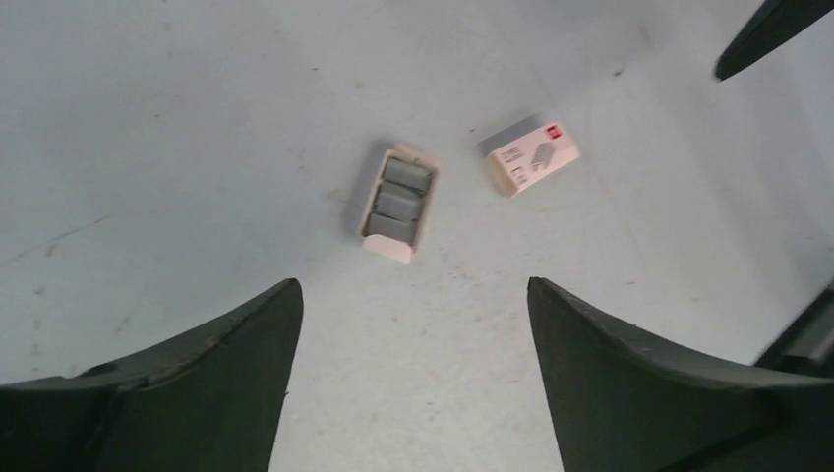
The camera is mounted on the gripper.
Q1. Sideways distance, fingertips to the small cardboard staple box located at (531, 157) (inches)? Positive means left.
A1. -2.9

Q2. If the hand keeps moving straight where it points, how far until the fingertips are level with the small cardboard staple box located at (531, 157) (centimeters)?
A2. 12.6

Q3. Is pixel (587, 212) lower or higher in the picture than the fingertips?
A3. higher

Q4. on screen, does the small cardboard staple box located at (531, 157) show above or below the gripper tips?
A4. above

